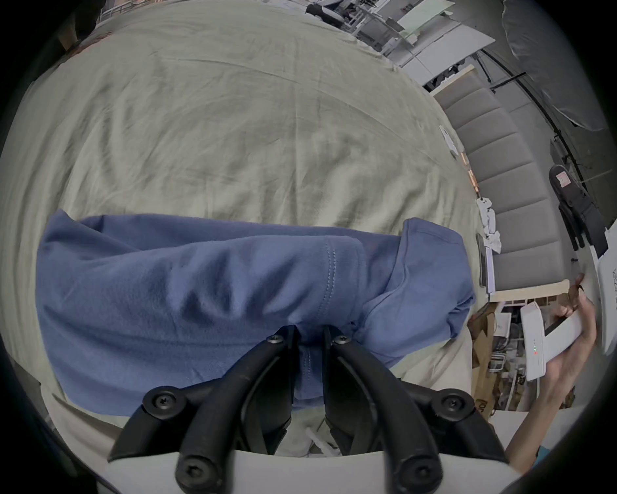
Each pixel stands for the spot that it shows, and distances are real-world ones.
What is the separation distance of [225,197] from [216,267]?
0.177 feet

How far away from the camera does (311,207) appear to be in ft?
0.501

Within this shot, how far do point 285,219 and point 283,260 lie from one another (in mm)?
45

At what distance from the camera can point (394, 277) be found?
0.476ft

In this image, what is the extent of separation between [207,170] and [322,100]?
180mm

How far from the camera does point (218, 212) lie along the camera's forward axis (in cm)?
11.7

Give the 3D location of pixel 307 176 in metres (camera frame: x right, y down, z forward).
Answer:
(-0.001, -0.062, 0.156)

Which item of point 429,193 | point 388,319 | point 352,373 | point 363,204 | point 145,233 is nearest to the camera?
point 352,373

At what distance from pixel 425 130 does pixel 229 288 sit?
22.23 inches

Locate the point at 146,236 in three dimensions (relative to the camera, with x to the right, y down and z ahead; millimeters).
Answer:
(-102, -7, 88)

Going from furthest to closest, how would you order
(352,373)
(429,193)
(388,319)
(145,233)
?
(429,193)
(388,319)
(145,233)
(352,373)

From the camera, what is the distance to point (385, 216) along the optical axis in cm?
19.7

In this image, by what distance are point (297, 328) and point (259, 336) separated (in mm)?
25

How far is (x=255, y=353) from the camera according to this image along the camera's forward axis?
0.074m

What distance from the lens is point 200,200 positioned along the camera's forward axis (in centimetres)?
11.2

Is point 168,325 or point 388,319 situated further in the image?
point 388,319

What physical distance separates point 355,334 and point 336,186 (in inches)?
5.18

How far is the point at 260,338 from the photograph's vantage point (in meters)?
0.109

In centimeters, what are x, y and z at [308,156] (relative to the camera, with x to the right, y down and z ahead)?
(0.0, -8.5, 16.2)

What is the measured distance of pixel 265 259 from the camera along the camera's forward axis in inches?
4.03

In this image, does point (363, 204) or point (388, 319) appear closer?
point (388, 319)

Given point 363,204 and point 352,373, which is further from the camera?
point 363,204

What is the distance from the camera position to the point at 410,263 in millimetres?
150
